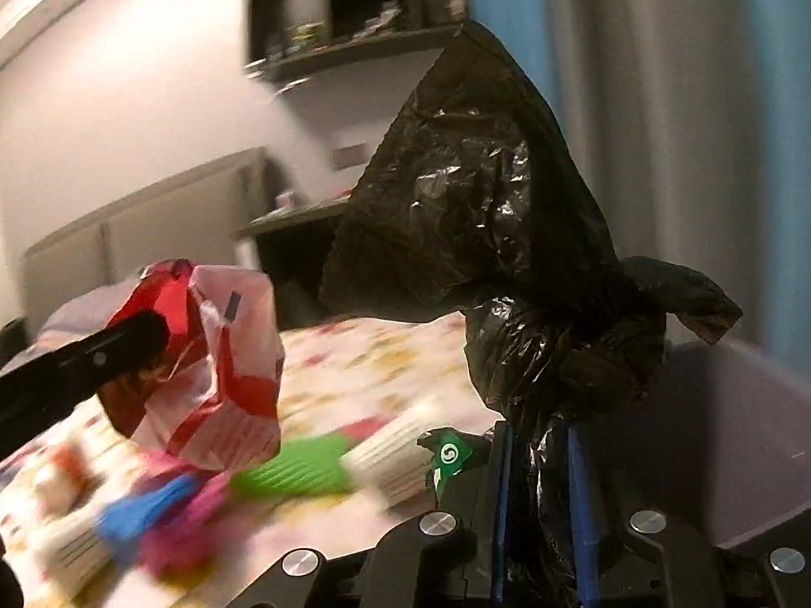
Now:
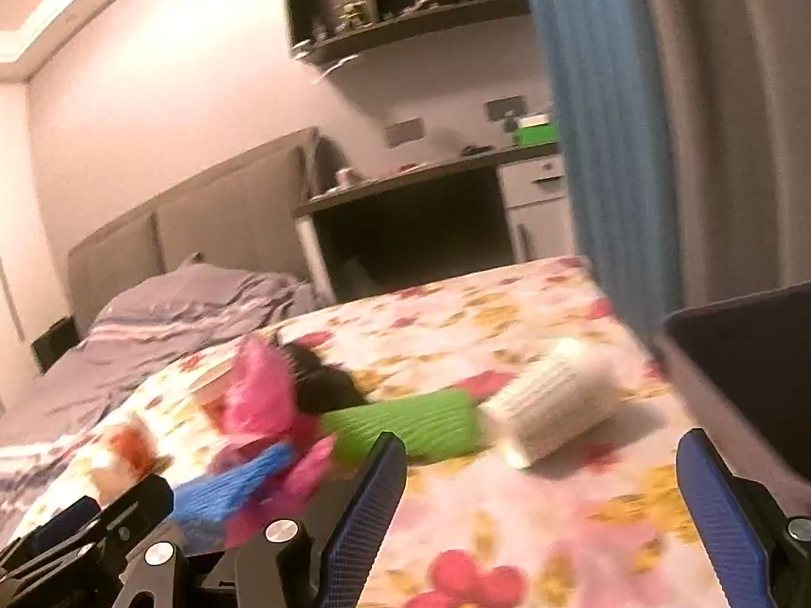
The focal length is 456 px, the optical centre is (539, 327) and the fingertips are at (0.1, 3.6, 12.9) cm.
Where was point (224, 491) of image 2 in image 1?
[139, 513]
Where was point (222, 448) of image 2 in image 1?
[143, 472]
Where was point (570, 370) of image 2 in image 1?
[433, 422]
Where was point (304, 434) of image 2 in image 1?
[208, 465]
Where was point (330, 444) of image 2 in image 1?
[226, 478]
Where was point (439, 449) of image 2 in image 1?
[318, 488]
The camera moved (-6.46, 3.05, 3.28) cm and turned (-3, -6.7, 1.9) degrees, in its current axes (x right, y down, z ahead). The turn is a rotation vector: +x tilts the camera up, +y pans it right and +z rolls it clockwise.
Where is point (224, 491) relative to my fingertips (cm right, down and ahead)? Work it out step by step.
Same point in image 1: (139, 513)
Lens distortion: too large to triangulate
Depth ≈ 20.8 cm
Right of the camera ≈ -18.5 cm
Down from the camera ≈ 9.7 cm
From the fingertips = (right, down, depth) - fingertips = (-18.5, 9.7, 20.8) - (0.1, 3.6, 12.9) = (-18.6, 6.1, 7.9) cm
Between the fingers? no
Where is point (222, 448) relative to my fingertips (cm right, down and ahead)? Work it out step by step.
Same point in image 1: (143, 472)
Lens distortion: too large to triangulate
Depth ≈ 25.3 cm
Right of the camera ≈ -22.1 cm
Down from the camera ≈ 8.4 cm
From the fingertips = (right, down, depth) - fingertips = (-22.1, 8.4, 25.3) - (0.1, 3.6, 12.9) = (-22.2, 4.8, 12.4) cm
Between the fingers? no
